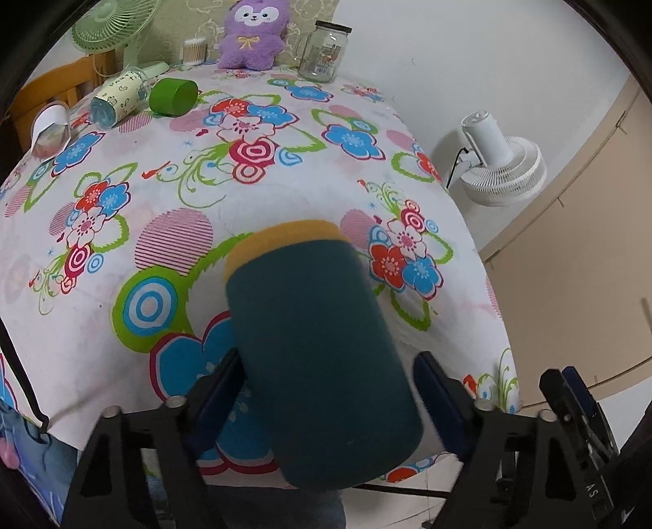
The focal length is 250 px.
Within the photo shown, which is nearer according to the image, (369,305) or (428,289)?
(369,305)

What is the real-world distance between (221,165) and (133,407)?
0.197 meters

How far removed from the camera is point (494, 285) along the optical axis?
1071 mm

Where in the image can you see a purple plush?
[250,34]

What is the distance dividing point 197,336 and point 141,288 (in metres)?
0.050

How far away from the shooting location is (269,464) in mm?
100

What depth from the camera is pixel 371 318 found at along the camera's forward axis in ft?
0.324

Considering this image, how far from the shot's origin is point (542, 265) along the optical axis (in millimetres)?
789

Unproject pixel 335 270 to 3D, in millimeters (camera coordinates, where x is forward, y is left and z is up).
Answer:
(99, -3, 5)

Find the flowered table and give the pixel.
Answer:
[261, 191]

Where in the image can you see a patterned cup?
(118,99)

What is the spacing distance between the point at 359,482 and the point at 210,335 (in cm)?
10.4

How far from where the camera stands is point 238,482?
0.091m

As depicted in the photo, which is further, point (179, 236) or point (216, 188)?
point (216, 188)

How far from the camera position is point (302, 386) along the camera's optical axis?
0.267 ft

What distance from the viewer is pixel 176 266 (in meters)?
0.137

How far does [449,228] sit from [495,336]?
0.391 feet

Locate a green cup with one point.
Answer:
[173, 97]

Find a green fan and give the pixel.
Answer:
(109, 24)

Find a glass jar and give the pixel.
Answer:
[323, 53]

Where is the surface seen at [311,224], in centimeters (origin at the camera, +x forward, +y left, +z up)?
(10.6, 0.7, 2.6)

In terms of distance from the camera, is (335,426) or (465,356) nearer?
(335,426)

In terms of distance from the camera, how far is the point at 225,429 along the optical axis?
103mm
